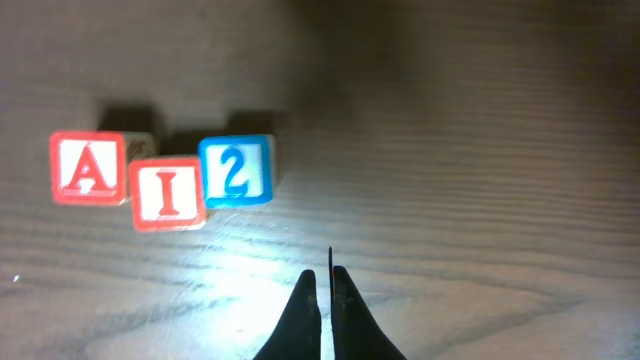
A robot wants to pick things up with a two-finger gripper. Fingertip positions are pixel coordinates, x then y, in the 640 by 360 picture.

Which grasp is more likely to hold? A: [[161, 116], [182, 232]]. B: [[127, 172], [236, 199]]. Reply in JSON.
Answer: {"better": "A", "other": "too_narrow"}

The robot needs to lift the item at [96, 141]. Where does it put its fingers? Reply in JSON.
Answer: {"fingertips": [[180, 130], [184, 239]]}

